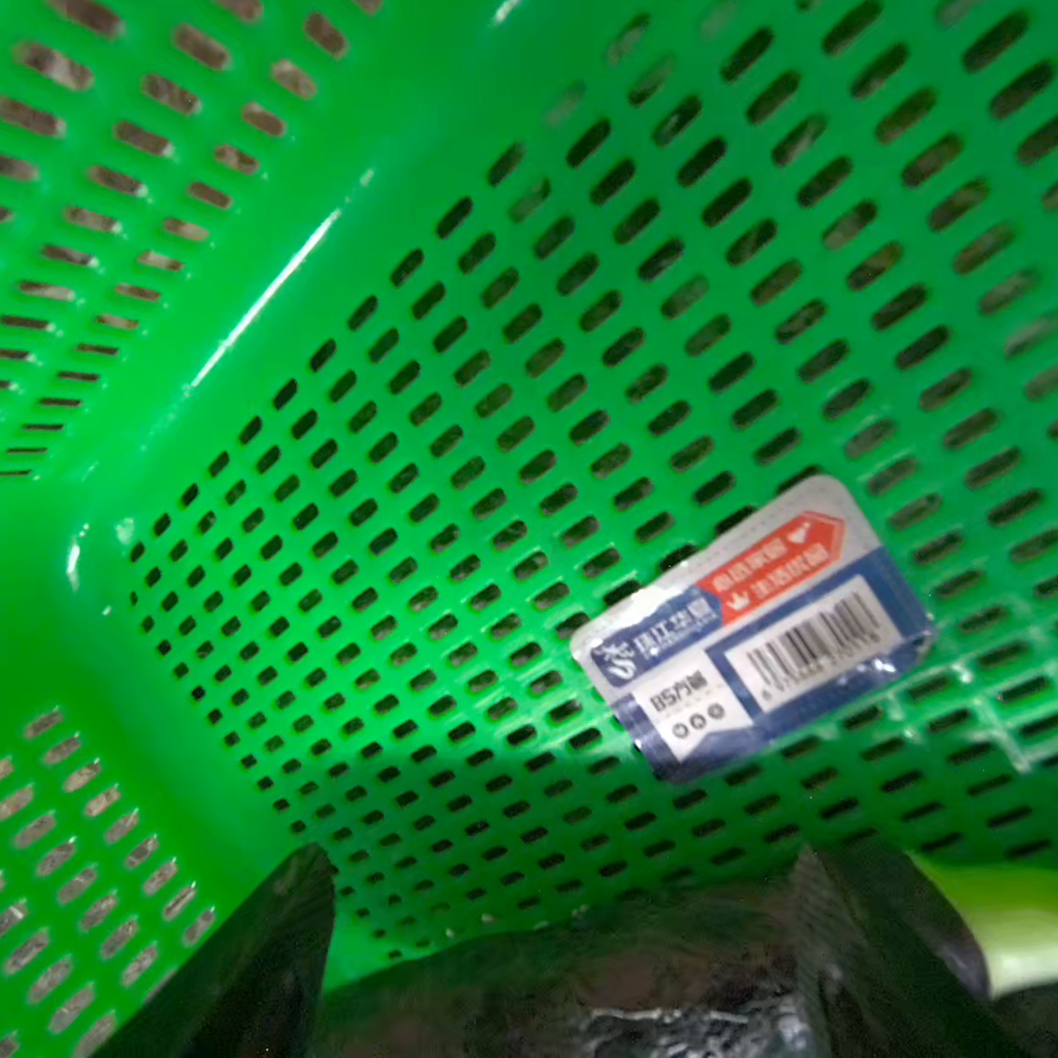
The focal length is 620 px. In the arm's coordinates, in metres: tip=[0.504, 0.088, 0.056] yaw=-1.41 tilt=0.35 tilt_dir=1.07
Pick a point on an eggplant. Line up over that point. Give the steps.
Eggplant: pixel (638, 998)
Where the gripper would land: (602, 757)
Error right in the picture ≈ 0.012 m
Error up in the picture ≈ -0.026 m
Picture right, in the arm's axes = (cos(yaw), sin(yaw)) = (cos(-1.41), sin(-1.41)) = (0.160, -0.987)
Picture up, in the arm's axes = (-sin(yaw), cos(yaw)) = (0.987, 0.160)
Move = error right * picture right + error up * picture up = 0.012 * (0.160, -0.987) + (-0.026) * (0.987, 0.160) = (-0.024, -0.016) m
New position = tip + move = (0.504, 0.088) + (-0.024, -0.016) = (0.480, 0.072) m
Distance to move = sqrt((-0.024)^2 + (-0.016)^2) = 0.029 m
Lined up before moving (within 0.02 m)? 0.029 >= 0.02, so no
